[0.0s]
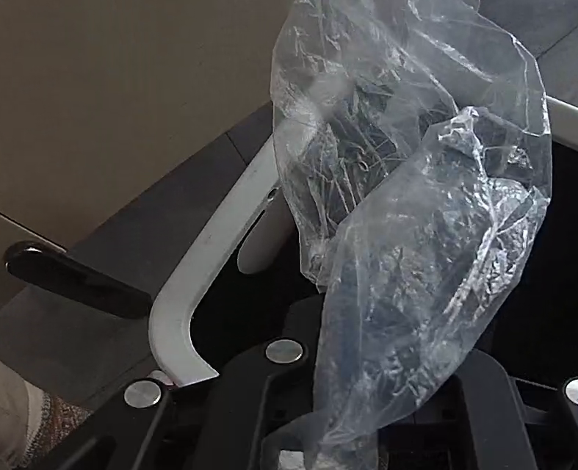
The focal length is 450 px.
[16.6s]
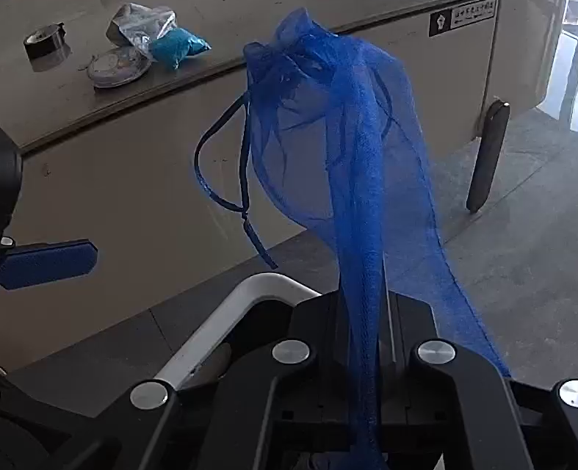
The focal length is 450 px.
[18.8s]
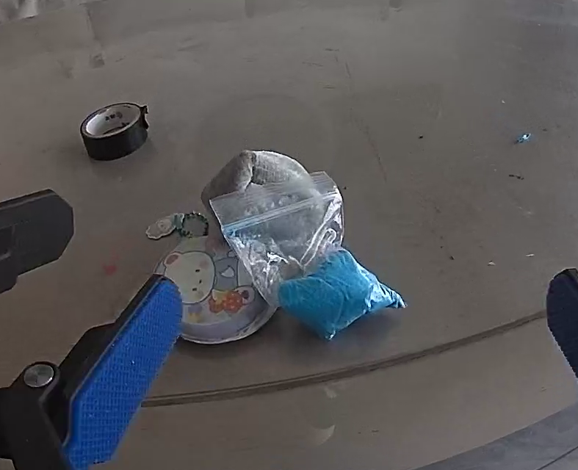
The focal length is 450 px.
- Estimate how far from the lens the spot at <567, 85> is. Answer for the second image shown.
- about 0.979 metres
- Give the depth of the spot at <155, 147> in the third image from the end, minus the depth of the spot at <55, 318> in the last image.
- 0.173 metres
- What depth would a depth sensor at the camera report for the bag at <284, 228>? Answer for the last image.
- about 0.186 metres
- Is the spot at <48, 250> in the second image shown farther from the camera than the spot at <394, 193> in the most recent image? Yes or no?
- no
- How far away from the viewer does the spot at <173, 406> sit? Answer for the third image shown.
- about 0.172 metres
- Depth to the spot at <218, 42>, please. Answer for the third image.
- about 0.427 metres
